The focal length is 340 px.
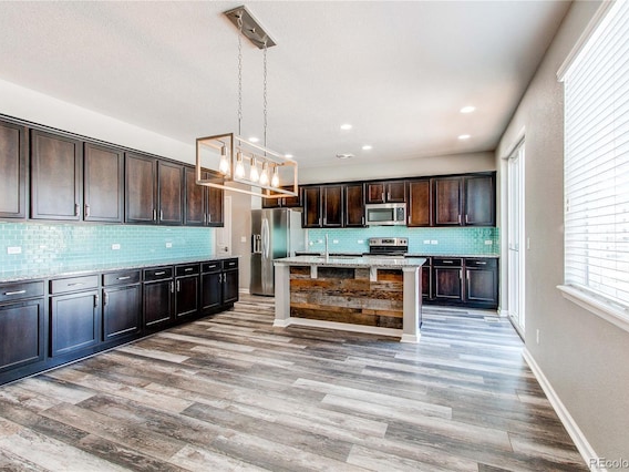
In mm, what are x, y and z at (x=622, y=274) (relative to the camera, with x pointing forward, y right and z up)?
(1693, 1502, -187)

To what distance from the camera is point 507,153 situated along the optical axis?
467 centimetres

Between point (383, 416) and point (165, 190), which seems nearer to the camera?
point (383, 416)

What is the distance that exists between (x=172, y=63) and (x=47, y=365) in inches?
116

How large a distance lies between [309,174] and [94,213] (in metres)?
4.51

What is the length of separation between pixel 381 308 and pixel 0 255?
4022 mm

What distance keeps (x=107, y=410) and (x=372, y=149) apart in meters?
4.96

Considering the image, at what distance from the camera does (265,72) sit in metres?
3.05

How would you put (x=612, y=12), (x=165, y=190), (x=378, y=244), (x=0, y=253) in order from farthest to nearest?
(x=378, y=244), (x=165, y=190), (x=0, y=253), (x=612, y=12)

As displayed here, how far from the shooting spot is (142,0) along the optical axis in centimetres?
210

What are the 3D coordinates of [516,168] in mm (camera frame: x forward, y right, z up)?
(4698, 2754, 914)

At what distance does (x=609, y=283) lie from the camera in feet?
6.00

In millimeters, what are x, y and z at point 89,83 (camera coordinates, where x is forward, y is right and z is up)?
(3208, -2176, 1468)

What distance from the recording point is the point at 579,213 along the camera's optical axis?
2.13 m

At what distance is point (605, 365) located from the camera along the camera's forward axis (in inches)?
68.2

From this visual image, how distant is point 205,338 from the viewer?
4.04 m

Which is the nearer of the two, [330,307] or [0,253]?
[0,253]

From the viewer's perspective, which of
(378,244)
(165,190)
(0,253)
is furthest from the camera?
(378,244)

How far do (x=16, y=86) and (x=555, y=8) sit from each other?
15.1 feet

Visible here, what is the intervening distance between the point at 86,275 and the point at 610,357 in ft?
13.5

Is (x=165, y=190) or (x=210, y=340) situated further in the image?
(x=165, y=190)

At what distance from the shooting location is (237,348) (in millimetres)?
3681

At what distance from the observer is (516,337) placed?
13.4 feet
